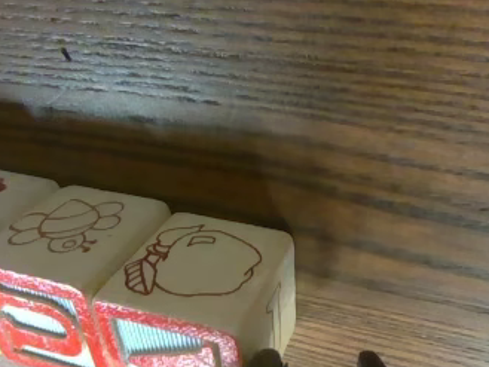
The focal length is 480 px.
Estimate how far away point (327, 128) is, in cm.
9.2
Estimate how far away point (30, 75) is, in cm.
10.6
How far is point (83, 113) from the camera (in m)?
0.107
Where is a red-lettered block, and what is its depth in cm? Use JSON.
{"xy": [37, 271], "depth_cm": 9.3}
